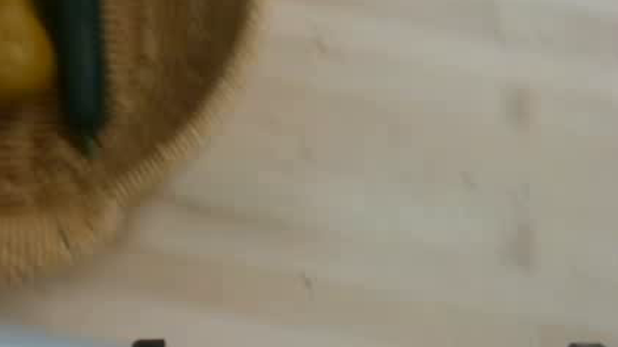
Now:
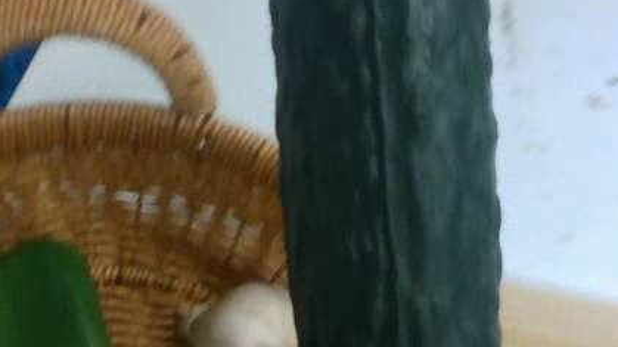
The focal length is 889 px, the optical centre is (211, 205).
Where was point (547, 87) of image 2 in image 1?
out of view
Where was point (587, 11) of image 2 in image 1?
out of view
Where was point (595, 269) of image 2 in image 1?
out of view
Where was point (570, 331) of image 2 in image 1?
out of view
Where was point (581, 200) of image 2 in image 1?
out of view
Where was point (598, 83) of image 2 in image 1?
out of view
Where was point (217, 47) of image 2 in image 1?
out of view
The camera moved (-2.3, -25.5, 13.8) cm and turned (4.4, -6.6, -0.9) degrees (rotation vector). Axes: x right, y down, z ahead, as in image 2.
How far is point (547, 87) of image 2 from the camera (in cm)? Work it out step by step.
Same point in image 1: out of view, so can't triangulate
Depth by eye ~ 42.7 cm
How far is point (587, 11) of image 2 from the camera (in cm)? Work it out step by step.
Same point in image 1: out of view, so can't triangulate
Depth by eye ~ 44.1 cm
